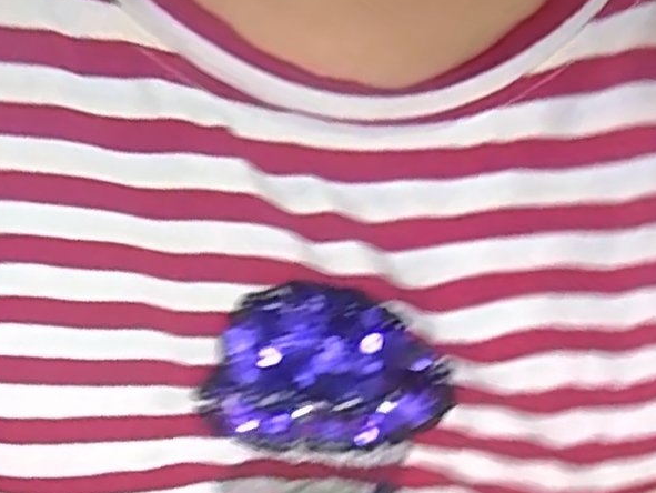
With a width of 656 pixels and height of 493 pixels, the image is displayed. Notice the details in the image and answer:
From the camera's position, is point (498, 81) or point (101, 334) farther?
point (101, 334)

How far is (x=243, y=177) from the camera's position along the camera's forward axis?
202mm

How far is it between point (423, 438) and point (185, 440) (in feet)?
0.228

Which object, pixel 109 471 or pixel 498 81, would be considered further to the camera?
pixel 109 471

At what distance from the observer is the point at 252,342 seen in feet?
0.723

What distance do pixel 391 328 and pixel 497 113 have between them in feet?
0.213

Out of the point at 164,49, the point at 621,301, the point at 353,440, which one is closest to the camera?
the point at 164,49

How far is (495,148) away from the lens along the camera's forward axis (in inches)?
7.71

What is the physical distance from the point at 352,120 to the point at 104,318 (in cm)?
8.8

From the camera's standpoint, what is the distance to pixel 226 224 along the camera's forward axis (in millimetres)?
209

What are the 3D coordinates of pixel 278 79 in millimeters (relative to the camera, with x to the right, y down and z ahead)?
(-12, -40, 188)

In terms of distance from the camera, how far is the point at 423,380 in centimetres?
22.2

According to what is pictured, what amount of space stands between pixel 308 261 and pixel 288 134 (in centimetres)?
3.6

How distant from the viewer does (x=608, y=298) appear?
208 mm

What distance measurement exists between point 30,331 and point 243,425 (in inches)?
2.57

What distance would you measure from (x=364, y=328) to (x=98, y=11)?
0.348ft

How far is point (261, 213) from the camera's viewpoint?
206 mm

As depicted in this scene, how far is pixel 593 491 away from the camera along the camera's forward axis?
0.233 metres

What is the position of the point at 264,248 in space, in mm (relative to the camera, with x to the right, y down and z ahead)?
(-17, 0, 211)

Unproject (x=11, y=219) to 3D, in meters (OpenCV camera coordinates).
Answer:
(-0.081, -0.007, 0.203)

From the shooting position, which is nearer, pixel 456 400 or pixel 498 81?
pixel 498 81

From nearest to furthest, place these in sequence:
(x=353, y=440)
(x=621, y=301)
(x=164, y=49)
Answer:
(x=164, y=49)
(x=621, y=301)
(x=353, y=440)

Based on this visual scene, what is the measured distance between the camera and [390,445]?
0.232 meters
